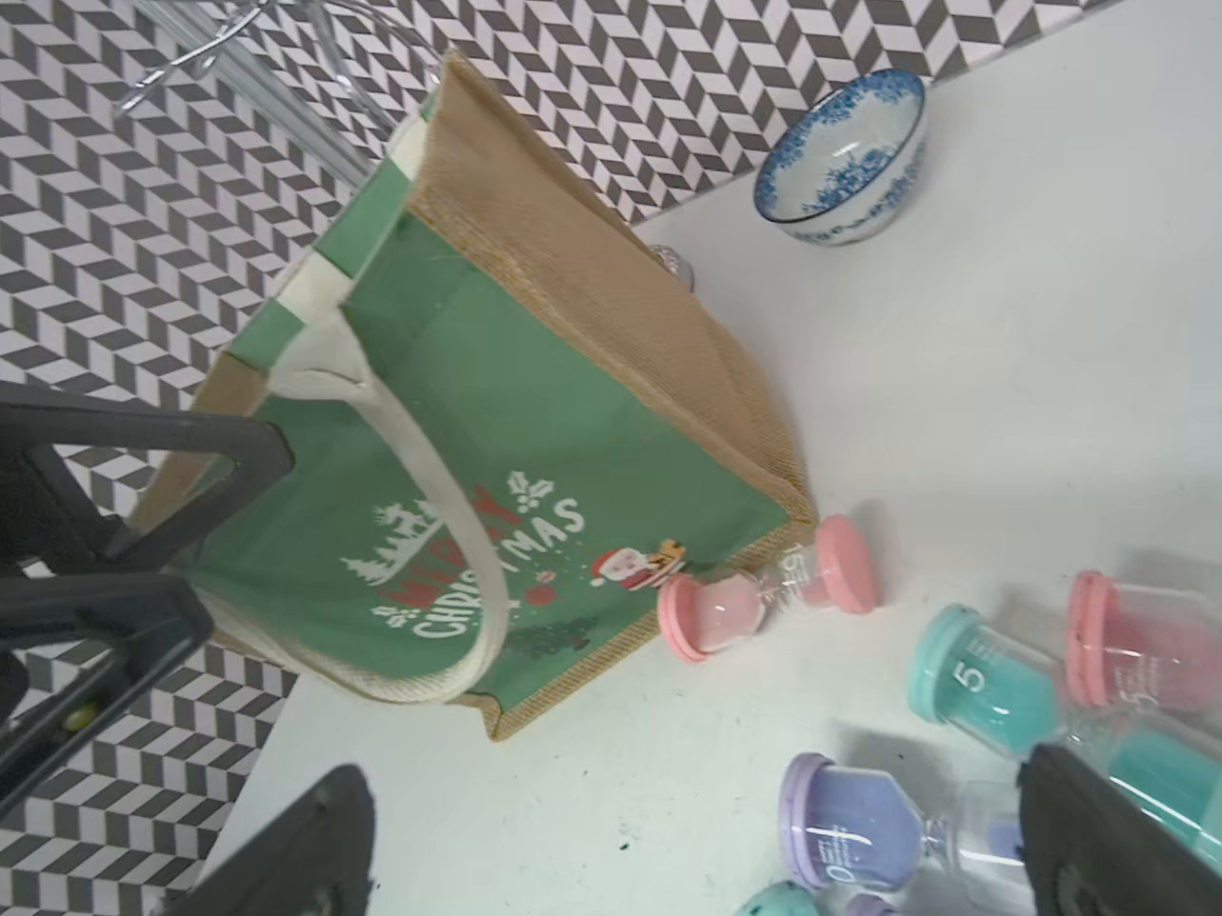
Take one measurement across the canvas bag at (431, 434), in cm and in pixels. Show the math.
True span: about 30.6 cm
Edges: (282, 280), (636, 646)
Span in pixels = sqrt((636 - 282)^2 + (646 - 280)^2) = 509 px
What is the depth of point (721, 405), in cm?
32.8
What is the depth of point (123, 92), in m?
0.636
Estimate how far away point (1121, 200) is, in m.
0.331
